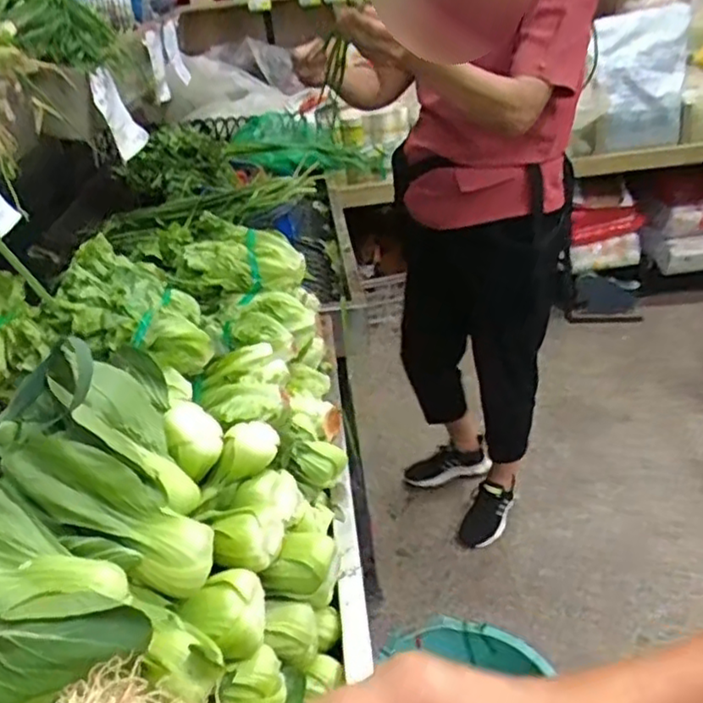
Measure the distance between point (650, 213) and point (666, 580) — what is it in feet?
4.501

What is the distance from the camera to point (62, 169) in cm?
156.2

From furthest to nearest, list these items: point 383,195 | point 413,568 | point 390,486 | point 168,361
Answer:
point 383,195, point 390,486, point 413,568, point 168,361

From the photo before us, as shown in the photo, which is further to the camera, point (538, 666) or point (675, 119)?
point (675, 119)

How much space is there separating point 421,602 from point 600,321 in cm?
129.7

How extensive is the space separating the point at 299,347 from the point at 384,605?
89.7 cm

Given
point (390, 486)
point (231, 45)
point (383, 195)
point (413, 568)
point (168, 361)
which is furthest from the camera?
point (231, 45)

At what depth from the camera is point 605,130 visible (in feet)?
6.947

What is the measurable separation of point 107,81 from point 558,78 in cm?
105.9

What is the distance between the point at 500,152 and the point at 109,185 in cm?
91.1

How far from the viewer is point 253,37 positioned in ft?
7.933

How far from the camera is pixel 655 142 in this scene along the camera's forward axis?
2.046 metres

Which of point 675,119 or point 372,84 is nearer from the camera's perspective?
point 372,84

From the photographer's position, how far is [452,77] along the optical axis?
1046mm

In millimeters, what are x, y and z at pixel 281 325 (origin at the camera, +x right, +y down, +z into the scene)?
(-96, -36, 936)

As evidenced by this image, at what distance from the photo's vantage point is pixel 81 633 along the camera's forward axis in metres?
0.410

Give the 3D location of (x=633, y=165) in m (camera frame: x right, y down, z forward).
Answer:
(0.893, -0.589, 2.156)

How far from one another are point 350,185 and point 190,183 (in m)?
0.783

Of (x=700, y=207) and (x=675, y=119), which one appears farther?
(x=700, y=207)

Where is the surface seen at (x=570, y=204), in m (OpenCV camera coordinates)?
(0.730, -0.490, 2.267)

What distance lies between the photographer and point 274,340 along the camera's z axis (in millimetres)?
919

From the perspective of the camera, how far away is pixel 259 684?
0.532 m

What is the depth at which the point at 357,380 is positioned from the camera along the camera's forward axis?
2018mm
